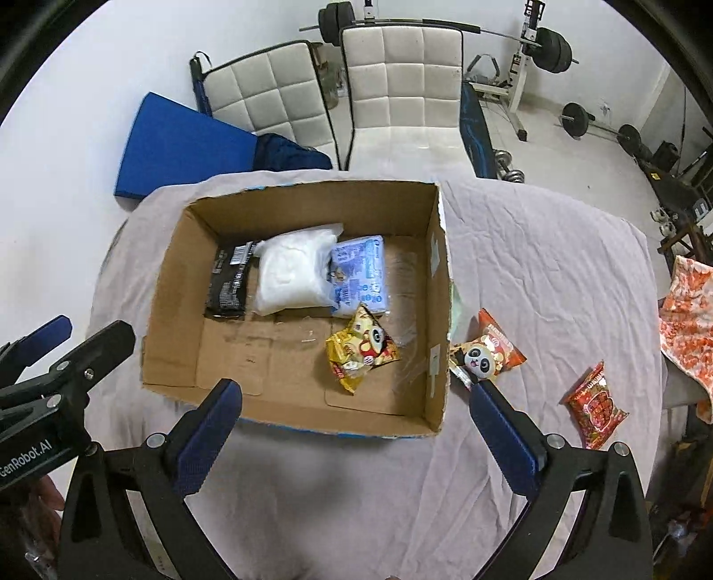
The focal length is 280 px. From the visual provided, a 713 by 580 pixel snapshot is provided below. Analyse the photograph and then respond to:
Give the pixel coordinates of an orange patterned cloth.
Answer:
(686, 312)

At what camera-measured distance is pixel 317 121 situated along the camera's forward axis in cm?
79.0

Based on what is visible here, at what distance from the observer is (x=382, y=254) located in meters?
0.330

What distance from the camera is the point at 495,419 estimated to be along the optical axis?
83 mm

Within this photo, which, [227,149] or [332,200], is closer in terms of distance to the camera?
[332,200]

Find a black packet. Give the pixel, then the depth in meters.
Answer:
(229,279), 0.355 meters

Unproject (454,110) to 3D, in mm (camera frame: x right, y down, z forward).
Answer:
(355, -699, 774)

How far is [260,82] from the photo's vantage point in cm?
62.5

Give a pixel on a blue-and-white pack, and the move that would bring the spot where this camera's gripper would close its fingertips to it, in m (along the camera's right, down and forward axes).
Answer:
[361,271], offset (0.004, -0.072, 0.192)

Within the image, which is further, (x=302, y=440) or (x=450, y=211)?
(x=450, y=211)

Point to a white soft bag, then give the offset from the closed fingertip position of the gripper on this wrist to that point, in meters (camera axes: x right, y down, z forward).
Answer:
[294, 271], offset (-0.074, -0.072, 0.186)

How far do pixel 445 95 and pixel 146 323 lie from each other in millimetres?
1080

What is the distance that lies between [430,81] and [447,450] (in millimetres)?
1022

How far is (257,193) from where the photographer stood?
0.995 feet

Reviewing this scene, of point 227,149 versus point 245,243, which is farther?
point 227,149

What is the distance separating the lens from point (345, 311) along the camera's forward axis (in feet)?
1.061

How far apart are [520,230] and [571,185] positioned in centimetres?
153.1

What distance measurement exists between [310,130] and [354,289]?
78.9 centimetres

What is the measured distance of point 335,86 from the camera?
1.515 m

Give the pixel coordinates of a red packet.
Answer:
(595,408)

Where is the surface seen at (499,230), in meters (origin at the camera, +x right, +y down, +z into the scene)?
(0.211, -0.106, 0.358)

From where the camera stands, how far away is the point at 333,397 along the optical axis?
12.47 inches

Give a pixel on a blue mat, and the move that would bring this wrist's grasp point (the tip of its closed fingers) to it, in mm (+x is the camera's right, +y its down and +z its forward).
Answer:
(178, 147), offset (-474, -445, 392)
